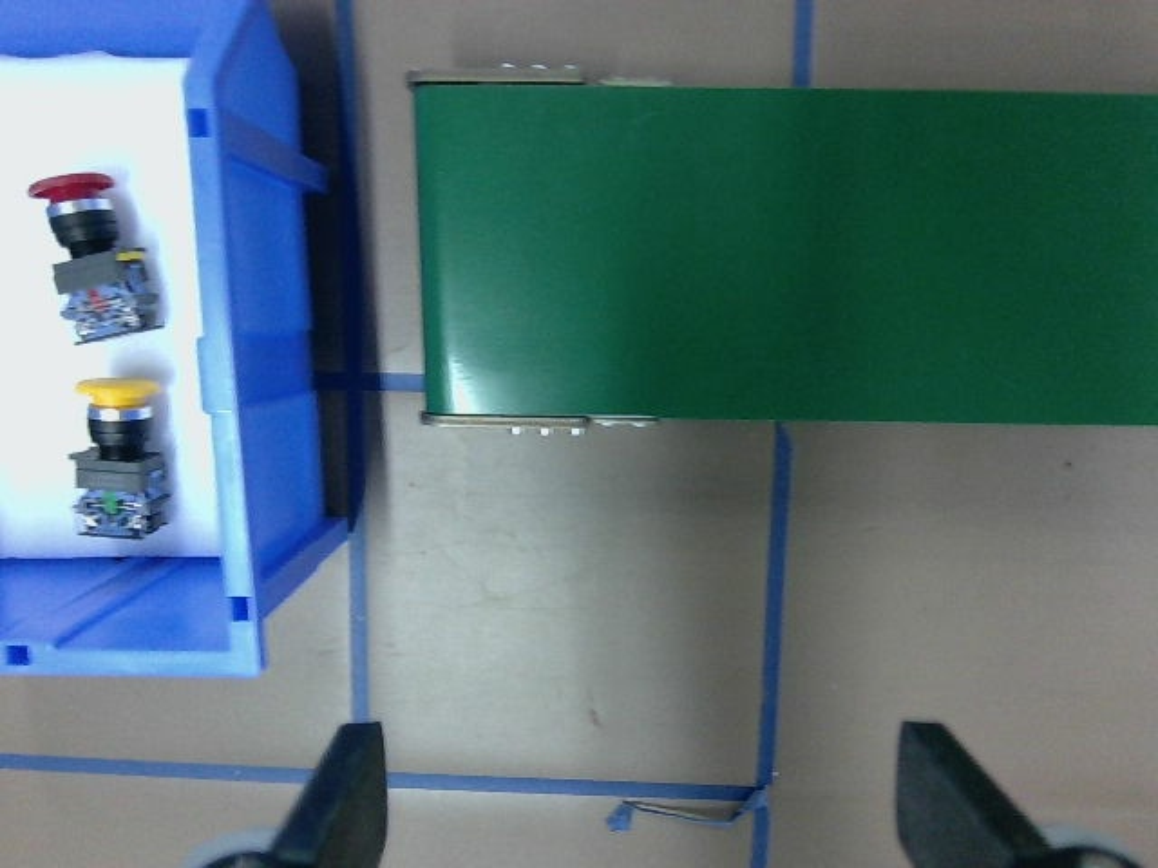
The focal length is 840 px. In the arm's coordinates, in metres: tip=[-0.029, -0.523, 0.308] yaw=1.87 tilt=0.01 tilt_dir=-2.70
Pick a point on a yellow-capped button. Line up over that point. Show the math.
Yellow-capped button: pixel (118, 393)
Going straight down, the gripper lands at: (611, 483)
Error right in the image ≈ -0.241 m
Error up in the image ≈ 0.059 m
Image right, in the arm's axes = (cos(yaw), sin(yaw)) = (cos(1.87), sin(1.87)) = (-0.295, 0.956)
Image up, in the arm's axes = (-sin(yaw), cos(yaw)) = (-0.956, -0.295)
Move = error right × image right + error up × image up = -0.241 × (-0.295, 0.956) + 0.059 × (-0.956, -0.295) = (0.015, -0.248) m
New position = tip + move = (-0.029, -0.523) + (0.015, -0.248) = (-0.014, -0.771) m
Length of the move = √(0.015² + (-0.248)²) = 0.248 m
Lined up before moving (within 0.02 m)? 0.248 ≥ 0.02, so no
